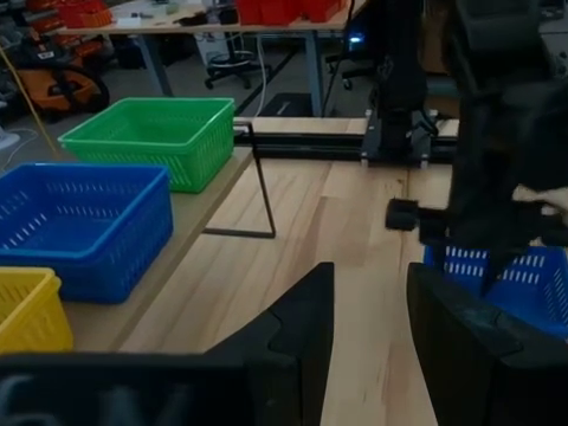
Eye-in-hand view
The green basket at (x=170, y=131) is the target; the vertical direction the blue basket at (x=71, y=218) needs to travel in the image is up.
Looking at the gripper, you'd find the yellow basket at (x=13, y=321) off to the left in this shot.
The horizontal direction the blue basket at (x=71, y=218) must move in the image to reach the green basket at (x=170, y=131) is right.
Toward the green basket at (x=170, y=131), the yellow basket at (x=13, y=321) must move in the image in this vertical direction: up.
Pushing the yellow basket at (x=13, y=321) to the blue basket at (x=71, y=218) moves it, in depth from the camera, farther
